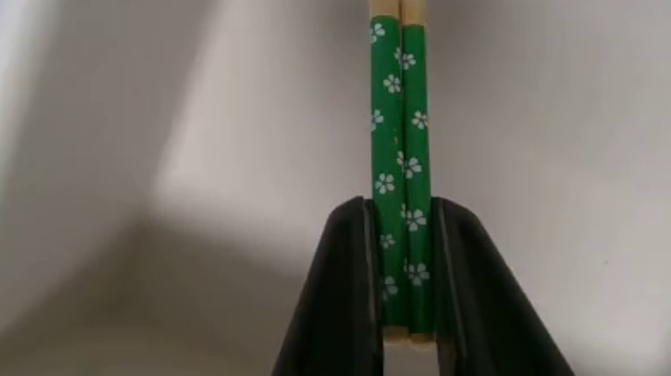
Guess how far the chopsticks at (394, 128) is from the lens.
12.2 cm
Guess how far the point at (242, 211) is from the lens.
30.5 cm
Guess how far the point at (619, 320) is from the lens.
28.1 cm
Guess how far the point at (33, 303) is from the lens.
24.5 cm
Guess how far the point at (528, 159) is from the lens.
27.5 cm
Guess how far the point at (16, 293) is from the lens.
23.2 cm
